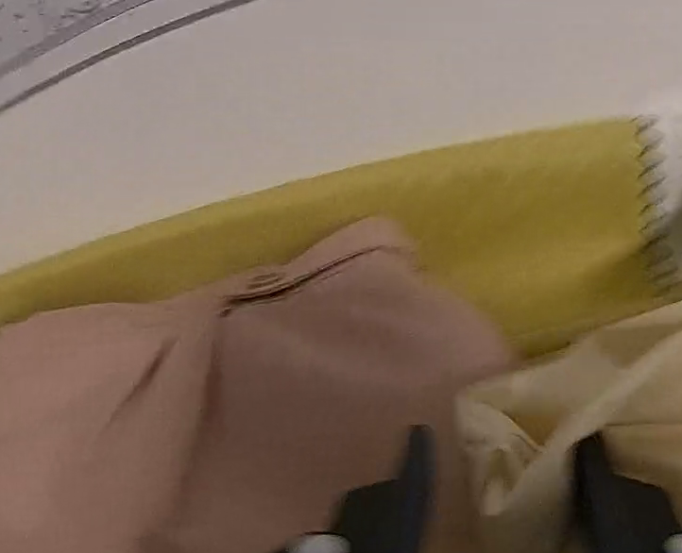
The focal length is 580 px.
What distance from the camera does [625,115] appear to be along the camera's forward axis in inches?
8.68

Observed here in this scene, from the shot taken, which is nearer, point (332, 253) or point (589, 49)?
point (589, 49)

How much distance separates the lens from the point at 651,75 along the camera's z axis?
20.7 centimetres

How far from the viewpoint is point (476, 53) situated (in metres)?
0.212

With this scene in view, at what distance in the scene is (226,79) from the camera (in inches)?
9.05

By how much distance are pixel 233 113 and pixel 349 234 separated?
7.5cm

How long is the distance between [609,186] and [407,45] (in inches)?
4.27

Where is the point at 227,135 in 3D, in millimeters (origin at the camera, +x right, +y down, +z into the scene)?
(-52, -61, 250)

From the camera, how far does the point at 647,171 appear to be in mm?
229

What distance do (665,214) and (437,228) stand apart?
10.5 centimetres

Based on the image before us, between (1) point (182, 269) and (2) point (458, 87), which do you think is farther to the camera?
(1) point (182, 269)

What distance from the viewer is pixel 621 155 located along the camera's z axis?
229 mm

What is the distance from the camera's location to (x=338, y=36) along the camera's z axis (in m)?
0.213

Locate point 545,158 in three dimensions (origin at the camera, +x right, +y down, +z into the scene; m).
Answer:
(0.087, -0.052, 0.238)

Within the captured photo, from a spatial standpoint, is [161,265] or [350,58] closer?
[350,58]

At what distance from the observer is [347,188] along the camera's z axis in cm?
26.1

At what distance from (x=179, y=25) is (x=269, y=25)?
0.123 ft

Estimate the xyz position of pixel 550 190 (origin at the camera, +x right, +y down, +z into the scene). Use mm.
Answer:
(91, -39, 241)

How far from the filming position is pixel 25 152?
260mm

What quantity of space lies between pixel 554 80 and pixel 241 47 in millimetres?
128

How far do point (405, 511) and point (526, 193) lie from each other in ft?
0.611
